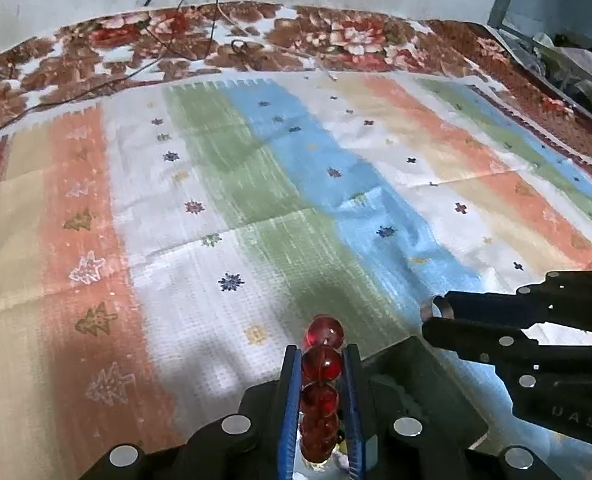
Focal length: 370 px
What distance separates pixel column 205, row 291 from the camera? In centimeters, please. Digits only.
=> 32.3
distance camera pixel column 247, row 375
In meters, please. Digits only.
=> 0.269
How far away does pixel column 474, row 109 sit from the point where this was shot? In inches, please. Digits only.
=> 31.4
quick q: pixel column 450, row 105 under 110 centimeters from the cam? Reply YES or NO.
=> YES.
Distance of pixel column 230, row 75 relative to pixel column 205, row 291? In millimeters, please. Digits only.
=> 529
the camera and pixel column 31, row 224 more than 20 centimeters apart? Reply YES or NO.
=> YES.
